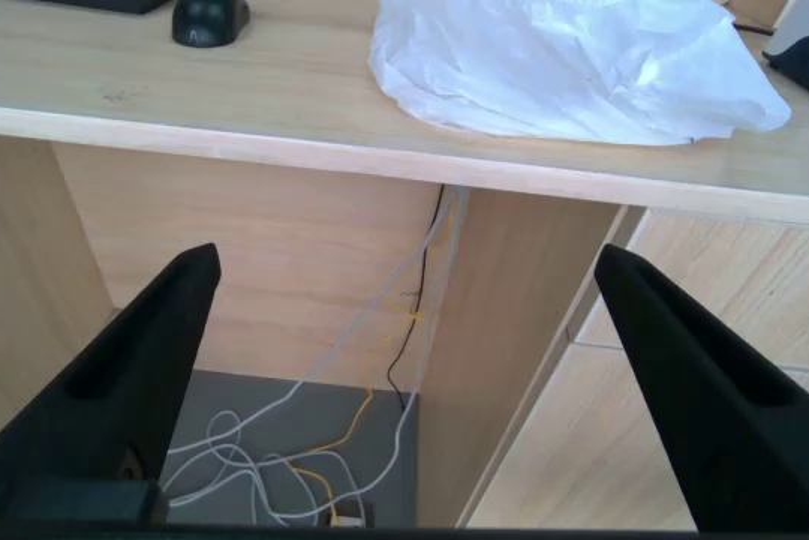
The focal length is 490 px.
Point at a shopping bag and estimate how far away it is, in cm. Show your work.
Position in the image: (573, 68)
Edge pixels: (373, 72), (763, 72)
Size in the image = 763 - 373 = 390 px
Real size ≈ 22.3 cm
Depth = focal length * real size / size in the image = 490 * 22.3 / 390 = 28.0 cm
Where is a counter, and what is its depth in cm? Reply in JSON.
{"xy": [197, 135], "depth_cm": 27.2}
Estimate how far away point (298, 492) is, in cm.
109.2
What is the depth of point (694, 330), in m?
0.100
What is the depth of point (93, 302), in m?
1.047
